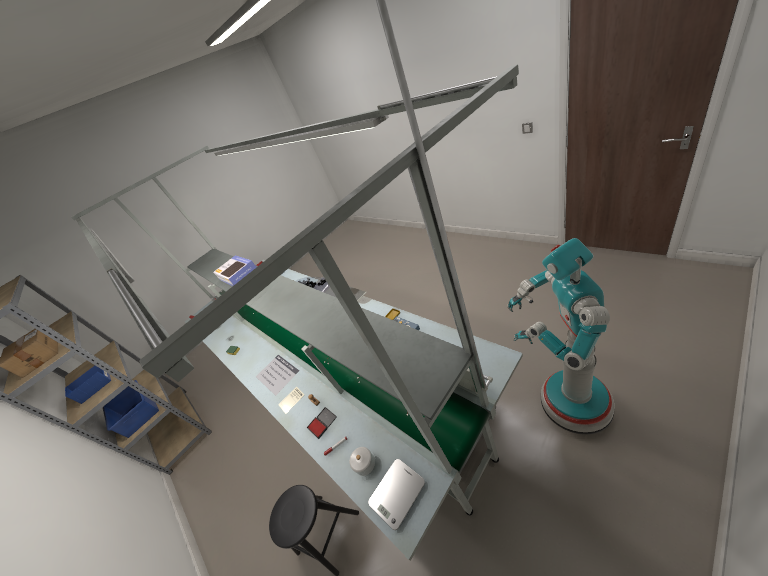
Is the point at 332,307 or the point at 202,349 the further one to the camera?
the point at 202,349

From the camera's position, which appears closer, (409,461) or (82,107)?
(409,461)

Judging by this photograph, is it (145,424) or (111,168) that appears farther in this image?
(111,168)

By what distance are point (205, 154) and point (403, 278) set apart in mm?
2831

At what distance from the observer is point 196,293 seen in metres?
3.977

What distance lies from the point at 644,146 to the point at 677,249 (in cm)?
93.2

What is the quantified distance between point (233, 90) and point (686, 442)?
5.252m

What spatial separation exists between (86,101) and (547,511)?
496.4 centimetres

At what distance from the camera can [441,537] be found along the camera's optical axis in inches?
69.39

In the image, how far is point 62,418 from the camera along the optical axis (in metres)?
2.250

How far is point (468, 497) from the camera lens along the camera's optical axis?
1.698 meters

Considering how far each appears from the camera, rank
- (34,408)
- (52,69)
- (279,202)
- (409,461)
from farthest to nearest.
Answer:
(279,202) → (34,408) → (52,69) → (409,461)

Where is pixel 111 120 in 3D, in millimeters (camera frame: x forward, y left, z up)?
(3068, 2736, 1682)

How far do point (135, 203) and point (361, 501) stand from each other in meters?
3.785

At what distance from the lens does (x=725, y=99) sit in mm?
1831

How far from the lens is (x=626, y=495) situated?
5.328ft

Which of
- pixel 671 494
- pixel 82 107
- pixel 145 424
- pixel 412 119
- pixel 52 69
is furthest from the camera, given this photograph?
pixel 82 107

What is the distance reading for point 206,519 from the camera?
2324 millimetres

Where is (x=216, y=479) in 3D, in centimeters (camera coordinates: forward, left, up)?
(254.5, 139.6, -159.6)

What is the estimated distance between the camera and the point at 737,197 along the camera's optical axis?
208.7 cm

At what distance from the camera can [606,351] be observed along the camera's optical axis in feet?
7.240

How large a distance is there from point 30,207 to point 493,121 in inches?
169.99

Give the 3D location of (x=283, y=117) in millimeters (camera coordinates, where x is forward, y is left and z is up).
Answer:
(4265, 1403, 2380)
